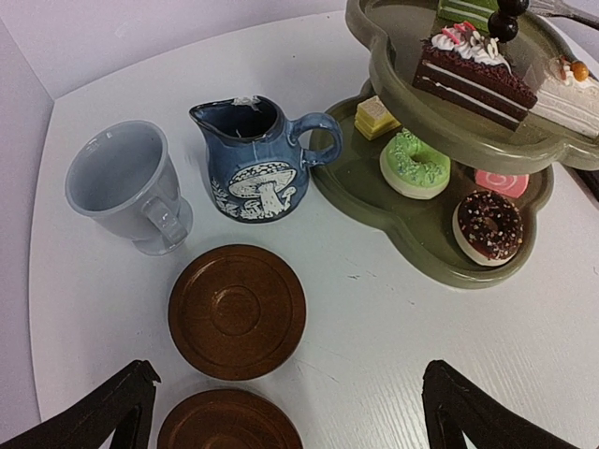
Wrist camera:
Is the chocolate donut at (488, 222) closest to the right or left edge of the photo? right
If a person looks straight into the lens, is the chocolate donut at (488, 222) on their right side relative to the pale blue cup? no
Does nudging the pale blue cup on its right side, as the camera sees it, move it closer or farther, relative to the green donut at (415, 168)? farther
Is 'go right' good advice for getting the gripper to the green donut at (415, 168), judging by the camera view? yes
